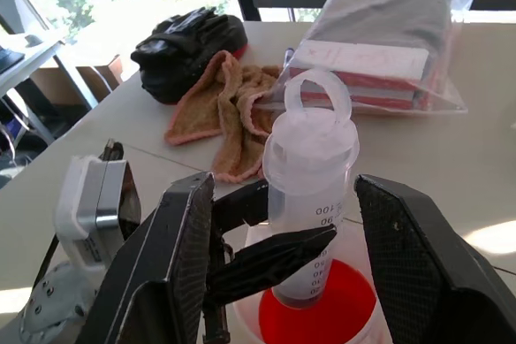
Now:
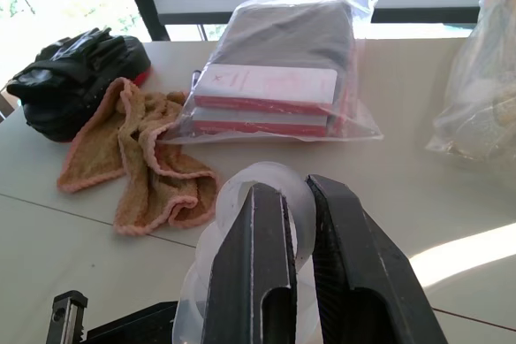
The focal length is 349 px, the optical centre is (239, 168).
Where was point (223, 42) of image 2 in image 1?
[320, 20]
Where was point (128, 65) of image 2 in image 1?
[229, 41]
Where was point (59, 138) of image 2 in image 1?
[167, 100]
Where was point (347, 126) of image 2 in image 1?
[433, 100]
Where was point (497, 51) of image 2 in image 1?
out of view
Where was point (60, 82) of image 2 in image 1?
[173, 52]
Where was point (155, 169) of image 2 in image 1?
[250, 128]
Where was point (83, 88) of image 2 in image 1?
[191, 58]
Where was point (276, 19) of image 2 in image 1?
[373, 0]
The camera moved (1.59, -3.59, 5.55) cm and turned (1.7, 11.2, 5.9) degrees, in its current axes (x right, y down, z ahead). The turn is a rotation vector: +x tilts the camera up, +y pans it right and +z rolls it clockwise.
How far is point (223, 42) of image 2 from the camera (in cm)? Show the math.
Same point in image 1: (320, 20)
Lens distortion: small
Without the rotation = (320, 20) rotated by (-1.7, -11.2, -5.9) degrees = (235, 31)
Disparity in x = 235 - 223 = 12 px
Pixels from centre = 235 - 239 = -4 px
Depth = (focal length * move right - pixels from centre * move ahead) / disparity = (349 * 1.59 - (-4) * 5.55) / 12 = (554.91 - (-22.2)) / 12 = 577.11 / 12 = 48.1 cm
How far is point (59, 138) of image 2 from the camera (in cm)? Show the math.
Same point in image 1: (167, 100)
Lens distortion: small
Without the rotation = (167, 100) rotated by (-1.7, -11.2, -5.9) degrees = (86, 119)
Disparity in x = 86 - 59 = 27 px
Pixels from centre = 86 - 239 = -153 px
Depth = (focal length * move right - pixels from centre * move ahead) / disparity = (349 * 1.59 - (-153) * 5.55) / 27 = (554.91 - (-849.15)) / 27 = 1404.06 / 27 = 52.0 cm
